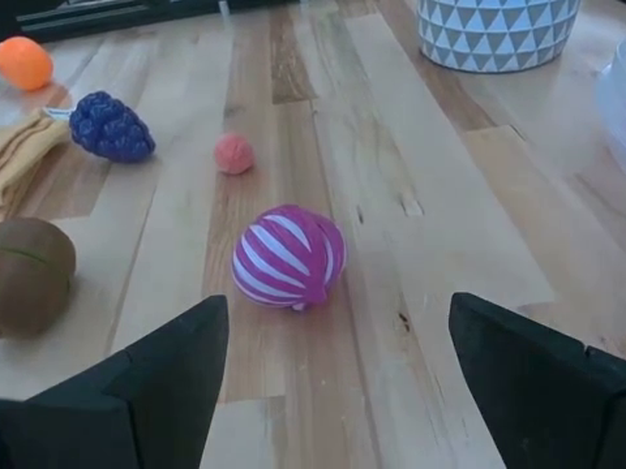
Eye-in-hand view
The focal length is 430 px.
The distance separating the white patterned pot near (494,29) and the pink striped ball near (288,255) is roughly 27.0 cm.
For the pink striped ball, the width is 4.9 cm.
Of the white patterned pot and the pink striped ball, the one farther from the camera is the white patterned pot.
